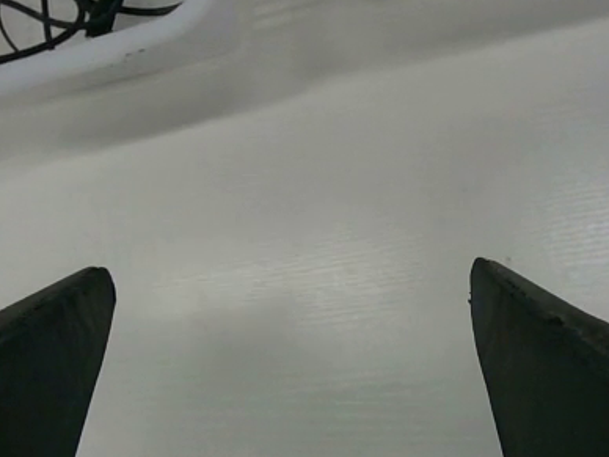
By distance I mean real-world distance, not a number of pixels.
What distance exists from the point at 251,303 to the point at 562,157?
0.198m

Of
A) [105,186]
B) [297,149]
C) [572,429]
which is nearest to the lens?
[572,429]

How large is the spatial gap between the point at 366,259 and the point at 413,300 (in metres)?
0.036

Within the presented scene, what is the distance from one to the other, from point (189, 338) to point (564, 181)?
0.241 meters

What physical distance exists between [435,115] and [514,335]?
0.845 ft

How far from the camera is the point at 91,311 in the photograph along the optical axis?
13.6cm

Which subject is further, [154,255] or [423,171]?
[154,255]

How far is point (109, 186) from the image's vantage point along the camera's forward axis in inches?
17.09

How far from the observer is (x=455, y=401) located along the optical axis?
33.5 cm

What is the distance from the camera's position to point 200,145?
1.354 ft

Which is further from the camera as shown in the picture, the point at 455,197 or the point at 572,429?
the point at 455,197

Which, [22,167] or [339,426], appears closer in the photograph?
[339,426]

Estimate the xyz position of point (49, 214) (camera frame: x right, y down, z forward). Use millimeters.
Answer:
(-184, -11, 449)

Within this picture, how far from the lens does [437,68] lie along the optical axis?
363 millimetres

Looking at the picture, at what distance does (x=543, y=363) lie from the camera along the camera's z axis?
0.104 metres

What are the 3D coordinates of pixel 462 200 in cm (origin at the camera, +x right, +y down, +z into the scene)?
(8.9, -1.6, 34.8)

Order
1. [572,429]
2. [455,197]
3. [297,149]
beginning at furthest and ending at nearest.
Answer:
1. [297,149]
2. [455,197]
3. [572,429]

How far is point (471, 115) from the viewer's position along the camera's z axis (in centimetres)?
35.2

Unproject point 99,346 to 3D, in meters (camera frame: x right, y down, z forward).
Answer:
(-0.046, 0.026, 0.141)

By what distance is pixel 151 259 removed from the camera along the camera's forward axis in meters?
0.414

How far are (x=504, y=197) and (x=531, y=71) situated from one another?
0.073 metres

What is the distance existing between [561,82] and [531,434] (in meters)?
0.274

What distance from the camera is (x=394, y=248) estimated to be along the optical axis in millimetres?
357
